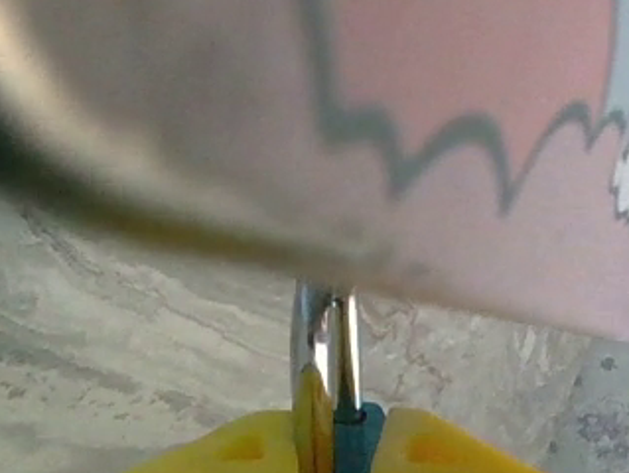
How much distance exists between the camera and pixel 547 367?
52.4 cm

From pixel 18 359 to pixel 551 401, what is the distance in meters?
0.528

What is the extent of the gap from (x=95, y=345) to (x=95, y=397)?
12 mm

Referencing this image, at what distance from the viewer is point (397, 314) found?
25.9 centimetres

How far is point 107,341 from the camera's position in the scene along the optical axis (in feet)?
0.452

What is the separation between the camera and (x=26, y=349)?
0.400ft

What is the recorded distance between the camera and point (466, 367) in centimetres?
35.3

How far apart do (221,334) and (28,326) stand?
2.19 inches

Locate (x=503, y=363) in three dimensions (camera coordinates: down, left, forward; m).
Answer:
(0.066, -0.099, 0.411)

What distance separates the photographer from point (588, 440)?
2.144 ft

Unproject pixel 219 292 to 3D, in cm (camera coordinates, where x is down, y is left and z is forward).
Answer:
(1.2, 2.0, 16.4)

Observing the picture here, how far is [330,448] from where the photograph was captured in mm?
79

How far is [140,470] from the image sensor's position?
0.077 metres

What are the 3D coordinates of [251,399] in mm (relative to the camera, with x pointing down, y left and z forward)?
(40, 16, 194)

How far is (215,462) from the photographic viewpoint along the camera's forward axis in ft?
0.260

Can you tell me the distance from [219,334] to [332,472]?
95 millimetres
